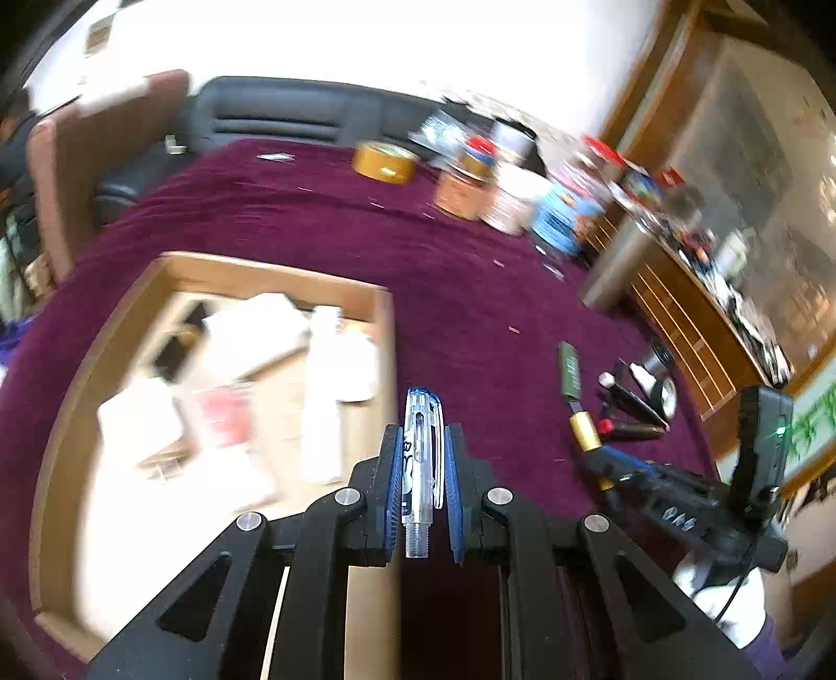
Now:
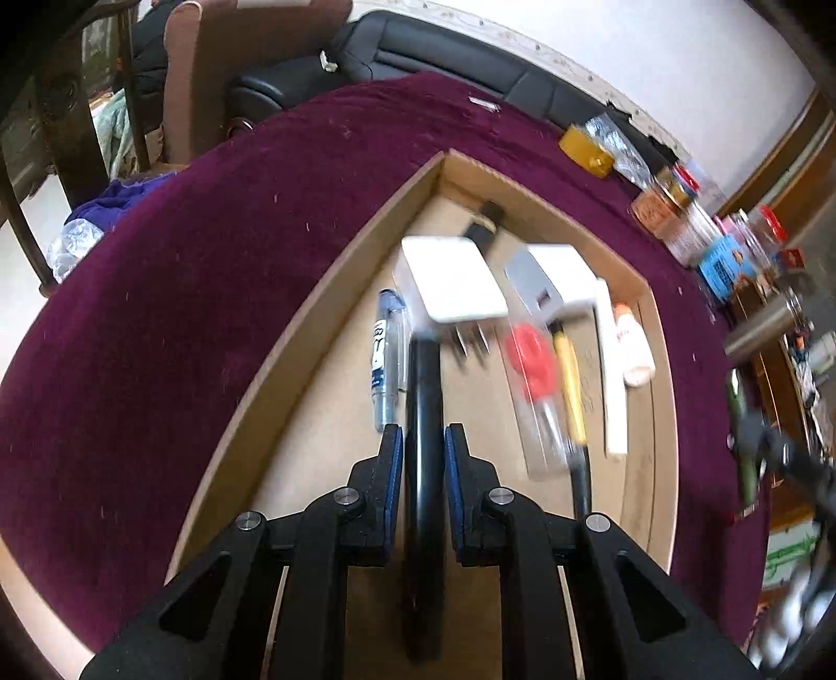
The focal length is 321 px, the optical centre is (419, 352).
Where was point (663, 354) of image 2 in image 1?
[387, 358]
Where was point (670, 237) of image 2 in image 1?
[485, 211]
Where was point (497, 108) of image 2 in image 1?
[292, 156]
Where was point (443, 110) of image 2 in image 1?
[221, 188]
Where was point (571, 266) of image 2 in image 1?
[265, 315]
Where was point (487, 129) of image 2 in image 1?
[262, 190]
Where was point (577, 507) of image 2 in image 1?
hidden
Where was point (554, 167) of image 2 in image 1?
[328, 199]
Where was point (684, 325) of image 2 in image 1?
[498, 299]
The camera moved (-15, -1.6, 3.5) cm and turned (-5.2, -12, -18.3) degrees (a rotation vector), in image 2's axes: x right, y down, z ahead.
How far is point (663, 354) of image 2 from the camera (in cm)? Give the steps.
In image 1: (387, 358)
Lens distortion: too large to triangulate
Depth by eye ≈ 18.3 cm
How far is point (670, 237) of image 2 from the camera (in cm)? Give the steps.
In image 1: (485, 211)
Lens distortion: too large to triangulate
Depth by eye ≈ 40.7 cm
